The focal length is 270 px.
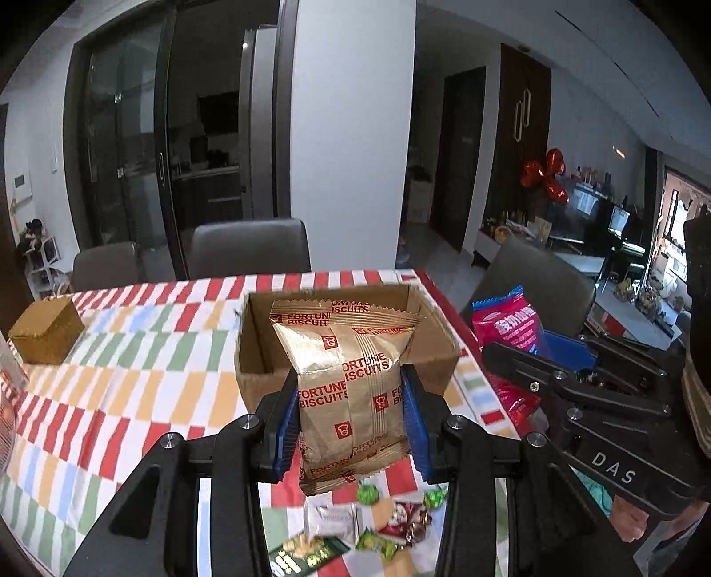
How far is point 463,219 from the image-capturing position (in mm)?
2682

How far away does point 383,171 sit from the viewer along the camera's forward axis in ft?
4.192

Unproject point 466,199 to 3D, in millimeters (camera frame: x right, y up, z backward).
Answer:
(1214, 1082, -2584)

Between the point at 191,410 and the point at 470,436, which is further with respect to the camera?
the point at 191,410

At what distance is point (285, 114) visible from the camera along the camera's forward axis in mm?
1043

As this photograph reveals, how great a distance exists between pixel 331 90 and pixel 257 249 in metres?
0.895

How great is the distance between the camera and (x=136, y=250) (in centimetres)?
63.9

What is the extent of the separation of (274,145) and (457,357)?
4.239 feet

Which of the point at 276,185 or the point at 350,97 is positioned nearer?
the point at 350,97

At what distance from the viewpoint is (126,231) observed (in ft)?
4.202

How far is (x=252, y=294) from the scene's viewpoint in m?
0.336

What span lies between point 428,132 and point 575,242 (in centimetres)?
236.8

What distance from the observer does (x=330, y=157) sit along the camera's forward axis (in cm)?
119.9

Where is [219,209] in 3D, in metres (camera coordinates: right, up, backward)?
(-1.669, 1.166, -3.019)

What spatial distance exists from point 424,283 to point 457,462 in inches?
25.43

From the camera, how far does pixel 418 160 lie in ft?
11.209

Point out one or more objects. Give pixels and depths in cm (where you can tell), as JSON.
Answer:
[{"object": "seemingly empty cardboard box", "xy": [438, 351]}, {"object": "gold biscuit packet", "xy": [347, 382], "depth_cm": 9.3}]

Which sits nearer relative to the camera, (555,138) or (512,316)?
(512,316)
